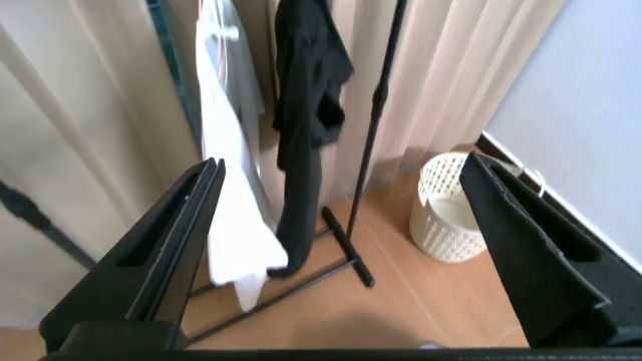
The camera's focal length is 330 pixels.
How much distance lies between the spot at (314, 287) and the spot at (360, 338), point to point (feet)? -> The spot at (314, 287) and the spot at (360, 338) are 0.9 ft apart.
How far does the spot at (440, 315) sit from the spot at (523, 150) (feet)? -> Measured in 3D, the distance from the spot at (523, 150) to the spot at (440, 315) is 3.0 ft.
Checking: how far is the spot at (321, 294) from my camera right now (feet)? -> From the viewpoint of this photo, the spot at (321, 294) is 4.3 ft away.
